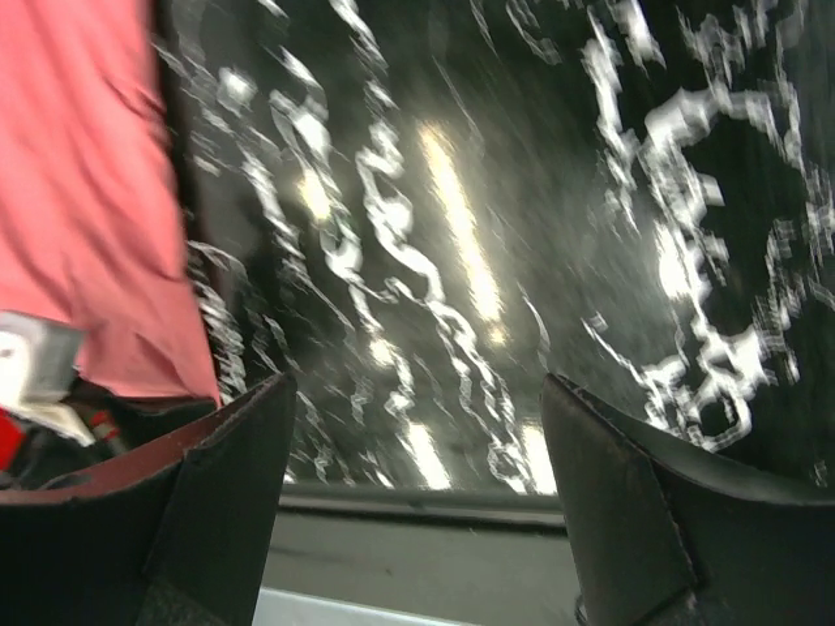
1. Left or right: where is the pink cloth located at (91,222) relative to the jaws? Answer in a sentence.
To center on the pink cloth located at (91,222), the arm must translate left.
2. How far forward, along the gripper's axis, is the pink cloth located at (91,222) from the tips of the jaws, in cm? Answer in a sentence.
The along-axis distance from the fingertips to the pink cloth located at (91,222) works out to 18.8 centimetres.
